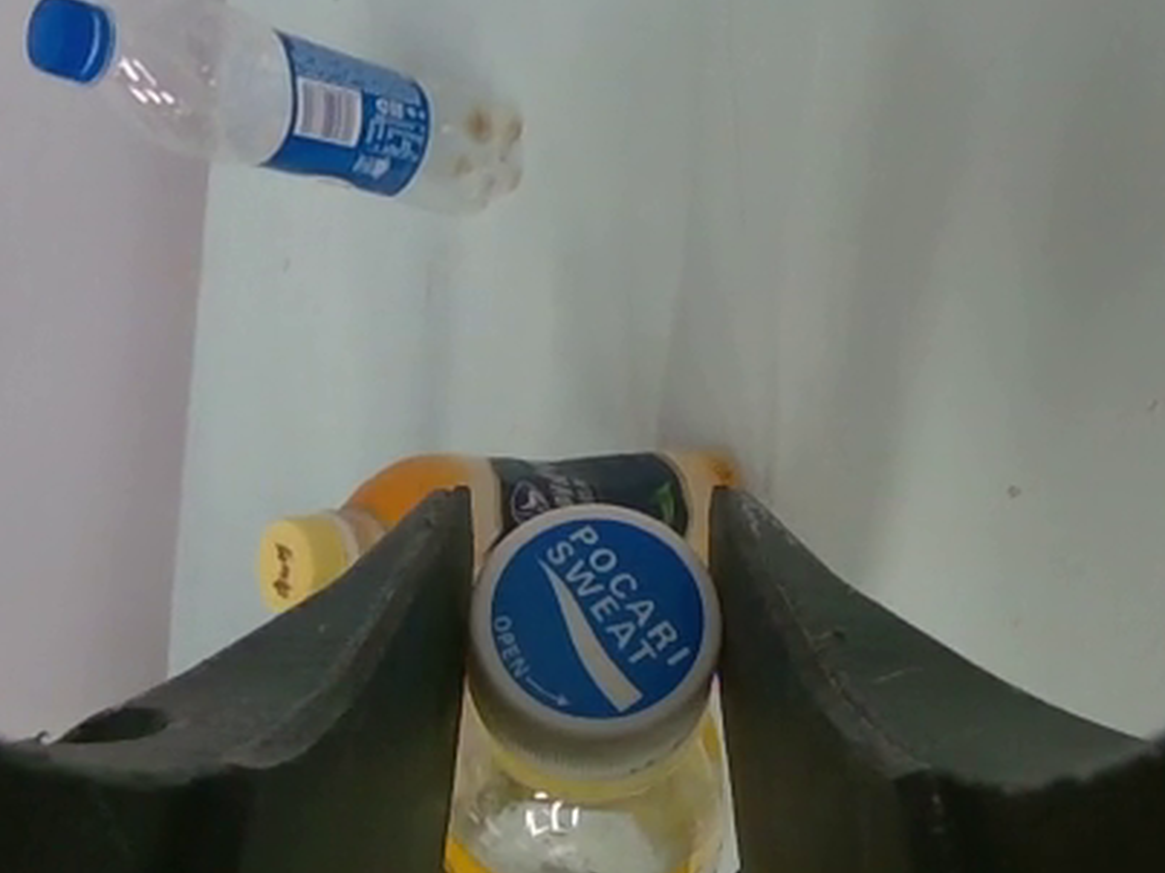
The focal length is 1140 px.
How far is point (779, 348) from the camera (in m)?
0.48
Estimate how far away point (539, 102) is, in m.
0.58
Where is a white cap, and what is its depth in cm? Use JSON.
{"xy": [594, 625], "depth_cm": 12.3}
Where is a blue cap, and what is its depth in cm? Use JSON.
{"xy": [73, 33], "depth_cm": 42.0}
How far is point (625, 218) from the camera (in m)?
0.54
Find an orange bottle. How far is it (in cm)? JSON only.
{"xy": [304, 553], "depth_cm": 32.6}
